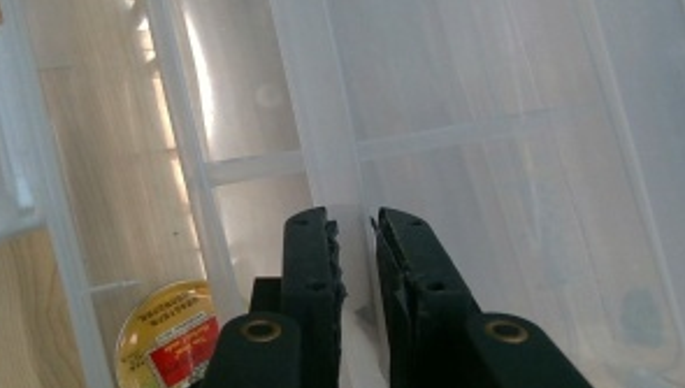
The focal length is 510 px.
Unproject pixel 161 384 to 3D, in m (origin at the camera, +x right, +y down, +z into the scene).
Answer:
(-0.079, 0.083, 0.210)

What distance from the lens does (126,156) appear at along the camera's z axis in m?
0.25

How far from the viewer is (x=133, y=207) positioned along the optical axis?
0.815 feet

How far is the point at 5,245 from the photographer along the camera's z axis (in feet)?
0.72

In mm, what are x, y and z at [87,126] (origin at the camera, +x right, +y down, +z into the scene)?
(-129, -34, 247)

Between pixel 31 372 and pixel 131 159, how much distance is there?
11.1cm

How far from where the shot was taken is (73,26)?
0.838ft

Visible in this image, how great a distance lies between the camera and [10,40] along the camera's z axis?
0.15m

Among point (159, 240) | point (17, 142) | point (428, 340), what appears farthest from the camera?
point (159, 240)

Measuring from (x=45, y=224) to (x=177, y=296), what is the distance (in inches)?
3.32

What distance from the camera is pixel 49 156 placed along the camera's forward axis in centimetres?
15.0

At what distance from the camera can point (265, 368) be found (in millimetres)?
63

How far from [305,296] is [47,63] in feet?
0.77

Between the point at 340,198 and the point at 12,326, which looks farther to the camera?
the point at 12,326

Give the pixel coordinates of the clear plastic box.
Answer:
[514, 115]

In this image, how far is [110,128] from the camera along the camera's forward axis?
25.2 centimetres

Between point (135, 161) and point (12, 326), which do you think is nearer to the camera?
point (12, 326)
